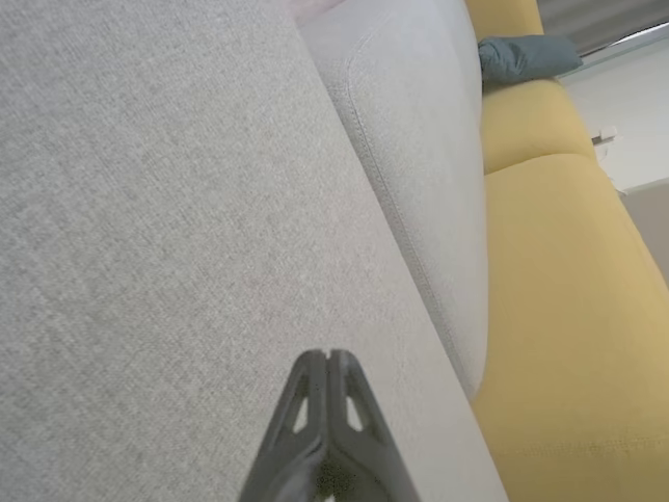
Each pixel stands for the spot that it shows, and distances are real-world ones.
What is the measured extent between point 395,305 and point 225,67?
0.196m

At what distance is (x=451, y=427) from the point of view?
15.60 inches

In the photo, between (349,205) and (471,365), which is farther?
(471,365)

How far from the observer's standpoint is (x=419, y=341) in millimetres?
397

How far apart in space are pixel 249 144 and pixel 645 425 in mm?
718

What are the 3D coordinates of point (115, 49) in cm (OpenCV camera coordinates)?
(-7.9, -7.2, 19.0)

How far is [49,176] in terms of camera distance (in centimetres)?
14.8

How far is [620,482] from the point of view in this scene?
69.8 cm

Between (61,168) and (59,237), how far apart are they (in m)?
0.022

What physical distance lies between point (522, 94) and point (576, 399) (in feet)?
5.651

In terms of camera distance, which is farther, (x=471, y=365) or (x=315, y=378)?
(x=471, y=365)

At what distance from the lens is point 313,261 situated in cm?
26.9

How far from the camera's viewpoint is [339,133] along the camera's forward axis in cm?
39.5

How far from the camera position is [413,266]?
663 mm

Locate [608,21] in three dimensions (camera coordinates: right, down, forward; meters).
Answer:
(1.652, -1.382, 3.257)

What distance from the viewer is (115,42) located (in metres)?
0.192

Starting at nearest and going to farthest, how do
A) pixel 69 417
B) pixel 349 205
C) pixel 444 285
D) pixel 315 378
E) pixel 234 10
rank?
1. pixel 315 378
2. pixel 69 417
3. pixel 234 10
4. pixel 349 205
5. pixel 444 285

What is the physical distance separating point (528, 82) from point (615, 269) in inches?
59.93

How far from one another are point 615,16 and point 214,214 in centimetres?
375.4

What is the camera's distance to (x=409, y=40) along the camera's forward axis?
2.965 ft

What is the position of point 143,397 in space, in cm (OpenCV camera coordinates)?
(-5.9, 4.5, 15.2)

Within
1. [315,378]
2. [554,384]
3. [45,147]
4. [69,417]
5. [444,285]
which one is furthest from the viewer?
[554,384]

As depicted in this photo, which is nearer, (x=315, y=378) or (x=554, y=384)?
(x=315, y=378)
